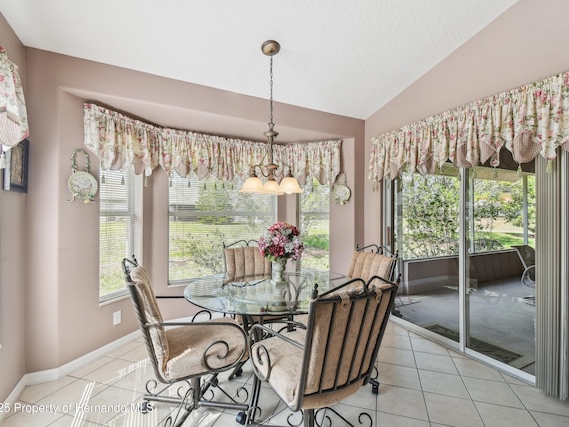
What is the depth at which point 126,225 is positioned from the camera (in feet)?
10.2

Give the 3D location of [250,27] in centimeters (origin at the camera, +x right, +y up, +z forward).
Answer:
(-27, 148, 220)

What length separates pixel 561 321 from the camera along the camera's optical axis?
189 centimetres

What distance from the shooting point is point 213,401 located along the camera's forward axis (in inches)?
78.2

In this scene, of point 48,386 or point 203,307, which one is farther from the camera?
point 48,386

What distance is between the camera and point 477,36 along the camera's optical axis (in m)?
2.38

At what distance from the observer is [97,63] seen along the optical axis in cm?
243

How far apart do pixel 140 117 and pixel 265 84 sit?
1357mm

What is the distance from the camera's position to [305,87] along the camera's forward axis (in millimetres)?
2988

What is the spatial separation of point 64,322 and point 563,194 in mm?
4010

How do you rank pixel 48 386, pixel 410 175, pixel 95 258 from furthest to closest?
pixel 410 175
pixel 95 258
pixel 48 386

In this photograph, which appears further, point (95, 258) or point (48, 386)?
point (95, 258)

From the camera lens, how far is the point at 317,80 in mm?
2900

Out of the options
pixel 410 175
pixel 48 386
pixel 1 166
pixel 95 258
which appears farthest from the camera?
pixel 410 175

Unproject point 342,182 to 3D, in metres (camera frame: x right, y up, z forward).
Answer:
(0.80, 0.42, 3.74)

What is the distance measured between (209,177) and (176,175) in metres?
0.39

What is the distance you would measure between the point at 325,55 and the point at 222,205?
218 centimetres

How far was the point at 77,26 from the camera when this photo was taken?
2092mm

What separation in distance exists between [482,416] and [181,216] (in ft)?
11.2

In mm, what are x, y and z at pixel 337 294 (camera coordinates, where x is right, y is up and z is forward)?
(248, -376, 1267)

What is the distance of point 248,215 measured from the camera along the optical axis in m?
3.87

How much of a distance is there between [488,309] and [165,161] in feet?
12.0

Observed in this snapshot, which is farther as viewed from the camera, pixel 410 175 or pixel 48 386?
pixel 410 175
